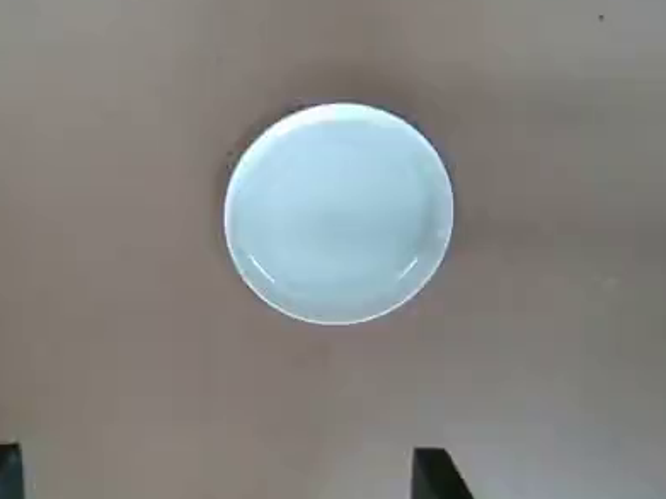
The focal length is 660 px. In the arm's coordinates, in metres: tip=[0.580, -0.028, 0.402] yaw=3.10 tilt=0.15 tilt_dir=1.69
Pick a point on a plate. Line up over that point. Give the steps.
Plate: at (339, 203)
Where the gripper would land: (242, 175)
Gap right in the image ≈ 0.079 m
Gap up in the image ≈ -0.027 m
Image right, in the arm's axes = (cos(yaw), sin(yaw)) = (cos(3.10), sin(3.10)) = (-0.999, 0.042)
Image up, in the arm's axes = (-sin(yaw), cos(yaw)) = (-0.042, -0.999)
Move = gap right × image right + gap up × image up = 0.079 × (-0.999, 0.042) + (-0.027) × (-0.042, -0.999) = (-0.078, 0.030) m
New position = tip + move = (0.580, -0.028) + (-0.078, 0.030) = (0.502, 0.002) m
Length of the move = √((-0.078)² + 0.030²) = 0.084 m
Lined up before the move (within 0.02 m)? 0.084 ≥ 0.02, so no
